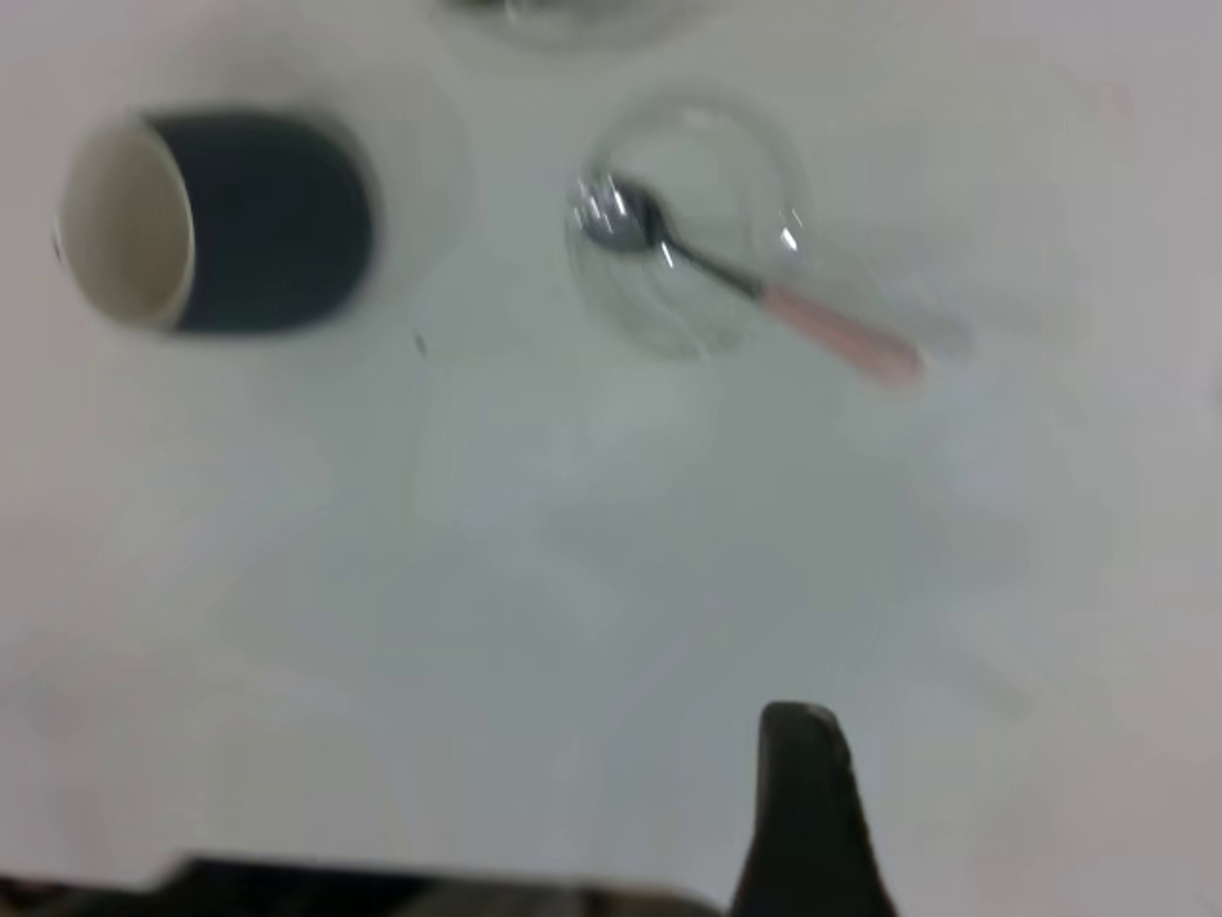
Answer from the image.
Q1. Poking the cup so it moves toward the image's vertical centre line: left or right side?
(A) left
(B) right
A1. A

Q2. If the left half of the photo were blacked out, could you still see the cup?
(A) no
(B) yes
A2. A

